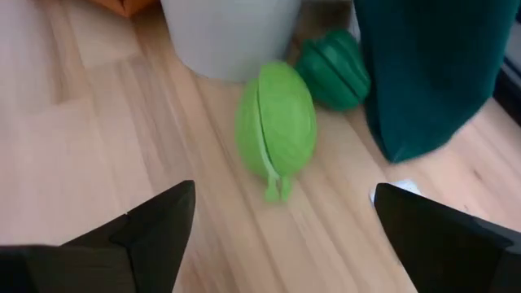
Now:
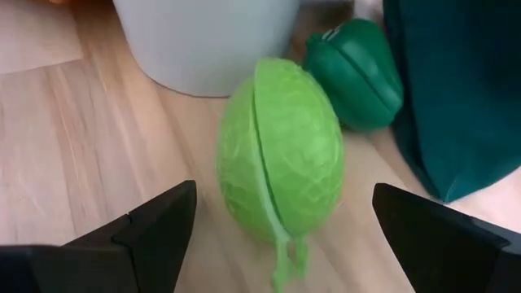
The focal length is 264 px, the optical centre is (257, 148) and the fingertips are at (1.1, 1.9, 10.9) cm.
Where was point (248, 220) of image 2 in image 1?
[251, 162]
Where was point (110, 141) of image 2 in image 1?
[163, 113]
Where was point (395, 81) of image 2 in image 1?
[364, 77]
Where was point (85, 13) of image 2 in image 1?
[139, 18]
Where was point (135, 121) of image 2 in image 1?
[179, 100]
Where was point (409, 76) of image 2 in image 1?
[375, 74]
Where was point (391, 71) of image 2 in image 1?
[361, 69]
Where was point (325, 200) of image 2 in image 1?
[302, 154]
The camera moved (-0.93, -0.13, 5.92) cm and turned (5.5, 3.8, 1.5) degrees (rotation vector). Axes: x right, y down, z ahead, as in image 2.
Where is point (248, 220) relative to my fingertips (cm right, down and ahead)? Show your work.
In image 1: (251, 162)
Lens distortion: small
With the camera's turn undone = (251, 162) rotated by (-5.5, -3.8, -1.5) degrees = (234, 188)
Parallax in y = 188 − 220 = -32 px
Pixels from centre = 188 − 148 = 40 px
Depth = (focal length × move down − pixels from centre × move ahead) ÷ parallax = (264 × (-0.13) − 40 × 5.92) ÷ (-32) = (-34.32 − 236.8) ÷ (-32) = -271.12 ÷ (-32) = 8.5 cm
Right of the camera = (x − centre x) × depth ÷ focal length = (248 − 257) × 8.5 ÷ 264 = -0.3 cm
Down from the camera = (y − centre y) × depth ÷ focal length = (220 − 148) × 8.5 ÷ 264 = 2.3 cm
From the fingertips = (right, down, depth) − fingertips = (-0.3, 2.3, 8.5) − (1.1, 1.9, 10.9) = (-1.4, 0.4, -2.4) cm
Would the fingertips close on that exact spot? yes
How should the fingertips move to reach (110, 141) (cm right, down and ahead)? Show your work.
In image 1: (163, 113)
Lens distortion: small
With the camera's turn undone = (163, 113) rotated by (-5.5, -3.8, -1.5) degrees = (143, 141)
Parallax in x = 143 − 110 = 33 px
Pixels from centre = 143 − 257 = -114 px
Depth = (focal length × move right − pixels from centre × move ahead) ÷ parallax = (264 × (-0.93) − (-114) × 5.92) ÷ 33 = (-245.52 − (-674.88)) ÷ 33 = 429.36 ÷ 33 = 13.0 cm
Right of the camera = (x − centre x) × depth ÷ focal length = (110 − 257) × 13.0 ÷ 264 = -7.2 cm
Down from the camera = (y − centre y) × depth ÷ focal length = (141 − 148) × 13.0 ÷ 264 = -0.3 cm
From the fingertips = (right, down, depth) − fingertips = (-7.2, -0.3, 13.0) − (1.1, 1.9, 10.9) = (-8.3, -2.2, 2.1) cm
Would the fingertips close on that exact spot? no
